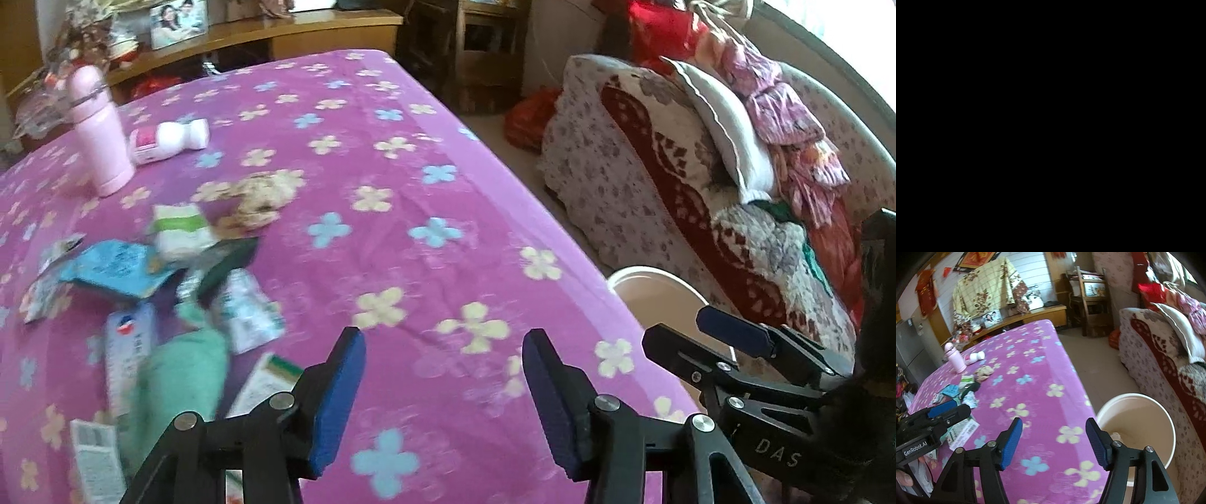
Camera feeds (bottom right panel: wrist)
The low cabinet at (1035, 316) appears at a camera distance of 49 in.
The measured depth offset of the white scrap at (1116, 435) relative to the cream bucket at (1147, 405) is 4 in.
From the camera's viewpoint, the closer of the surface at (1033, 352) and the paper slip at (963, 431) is the paper slip at (963, 431).
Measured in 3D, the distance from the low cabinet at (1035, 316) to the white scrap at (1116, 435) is 56 in.
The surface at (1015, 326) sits 54 in from the camera.
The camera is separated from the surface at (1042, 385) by 11 in.
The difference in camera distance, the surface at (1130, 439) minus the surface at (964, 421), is 8 in.
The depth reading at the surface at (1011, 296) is 41 in.
